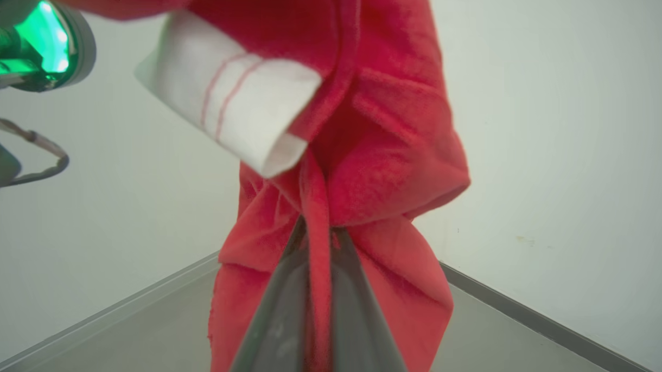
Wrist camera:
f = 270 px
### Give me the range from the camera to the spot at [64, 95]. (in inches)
About 18.4 in

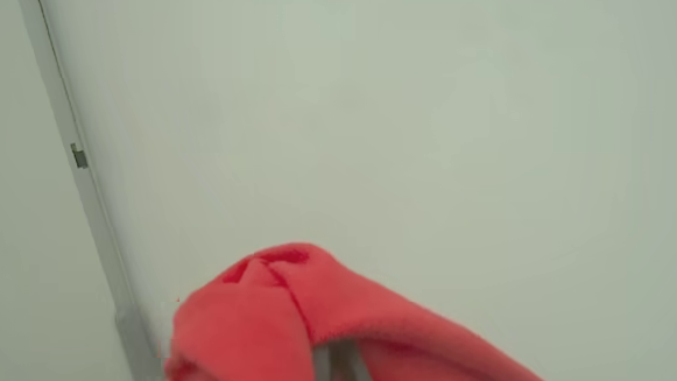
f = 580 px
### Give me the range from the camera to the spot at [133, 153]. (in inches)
About 32.8 in

